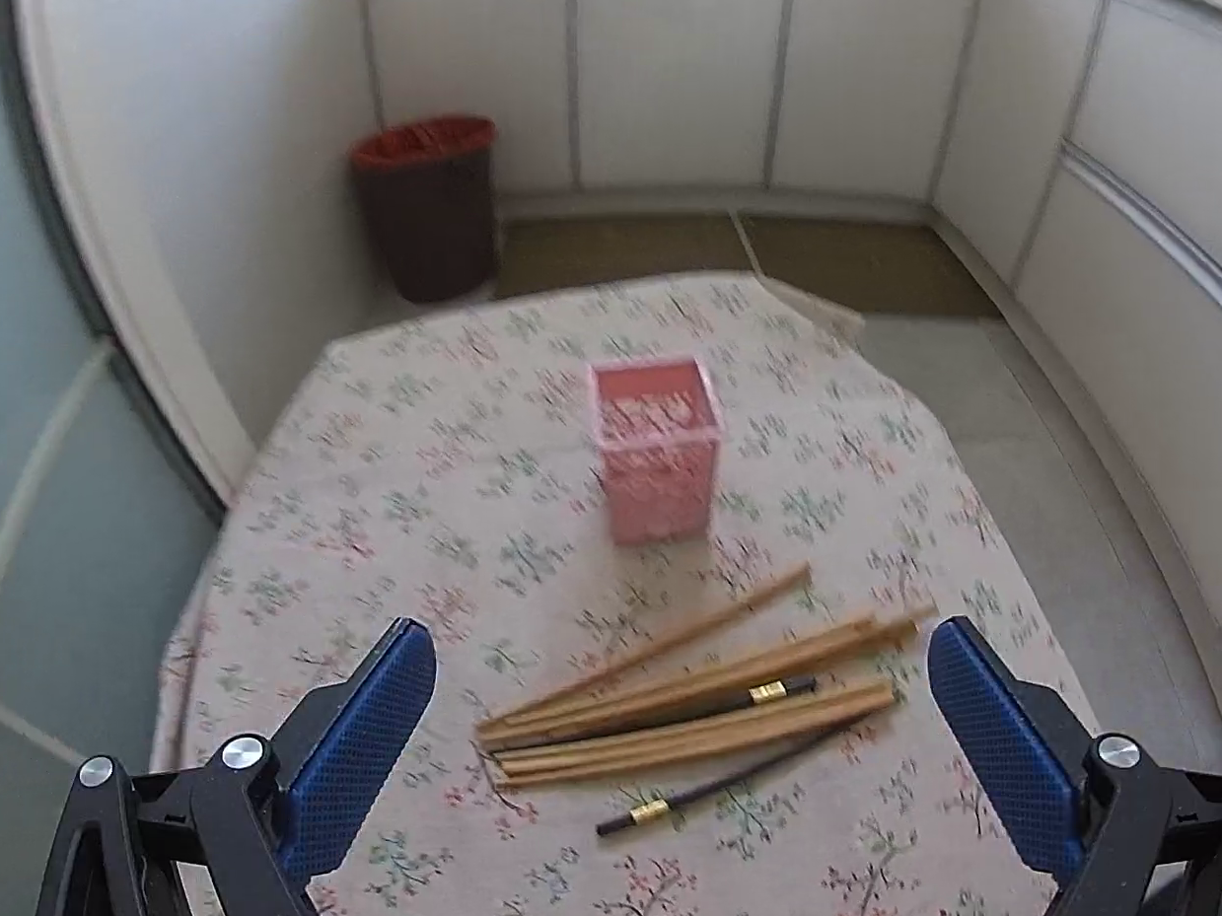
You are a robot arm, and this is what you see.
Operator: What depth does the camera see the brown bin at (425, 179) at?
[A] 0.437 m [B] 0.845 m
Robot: B
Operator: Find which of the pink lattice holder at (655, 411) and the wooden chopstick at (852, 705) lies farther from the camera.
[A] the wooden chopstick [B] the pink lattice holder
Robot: B
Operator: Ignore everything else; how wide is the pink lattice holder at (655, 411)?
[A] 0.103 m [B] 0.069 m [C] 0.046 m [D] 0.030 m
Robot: B
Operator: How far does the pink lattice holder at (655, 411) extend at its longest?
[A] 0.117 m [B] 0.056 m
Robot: A
